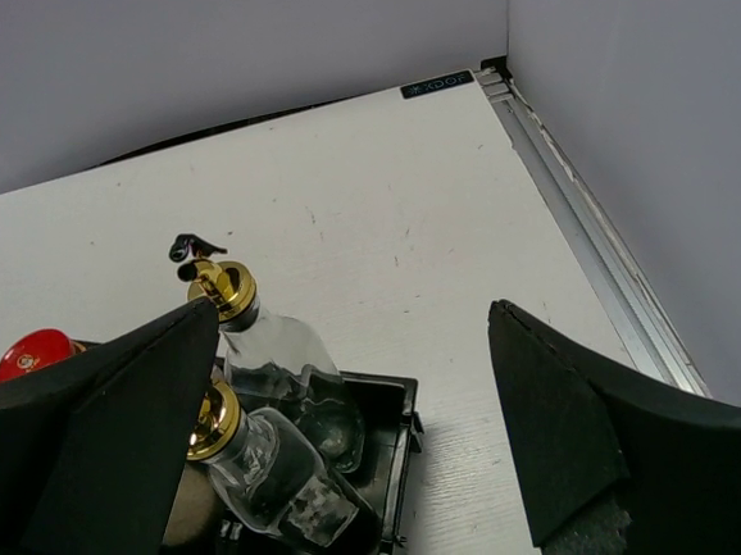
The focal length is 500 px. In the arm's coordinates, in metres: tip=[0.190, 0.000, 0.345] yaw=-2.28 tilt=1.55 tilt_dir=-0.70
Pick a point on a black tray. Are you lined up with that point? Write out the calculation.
Black tray: pixel (386, 397)
Where the gripper would land if it went straight down: (445, 523)
Gap right in the picture ≈ -0.037 m
Gap up in the picture ≈ 0.087 m
Picture right, in the arm's axes = (cos(yaw), sin(yaw)) = (cos(-2.28), sin(-2.28)) = (-0.651, -0.759)
Picture up, in the arm's axes = (-sin(yaw), cos(yaw)) = (0.759, -0.651)
Move = gap right × picture right + gap up × picture up = -0.037 × (-0.651, -0.759) + 0.087 × (0.759, -0.651) = (0.090, -0.029) m
Target = tip + move = (0.190, 0.000) + (0.090, -0.029) = (0.280, -0.029) m
Length of the move = √(0.090² + (-0.029)²) = 0.095 m
Lined up (within 0.02 m)? 0.095 ≥ 0.02, so no
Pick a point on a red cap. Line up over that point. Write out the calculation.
Red cap: pixel (46, 346)
Where the gripper would land if it went straight down: (445, 523)
Gap right in the picture ≈ -0.313 m
Gap up in the picture ≈ 0.116 m
Picture right, in the arm's axes = (cos(yaw), sin(yaw)) = (cos(-2.28), sin(-2.28)) = (-0.651, -0.759)
Picture up, in the arm's axes = (-sin(yaw), cos(yaw)) = (0.759, -0.651)
Move = gap right × picture right + gap up × picture up = -0.313 × (-0.651, -0.759) + 0.116 × (0.759, -0.651) = (0.292, 0.162) m
Target = tip + move = (0.190, 0.000) + (0.292, 0.162) = (0.482, 0.162) m
Length of the move = √(0.292² + 0.162²) = 0.334 m
Already lined up (within 0.02 m)? 0.334 ≥ 0.02, so no
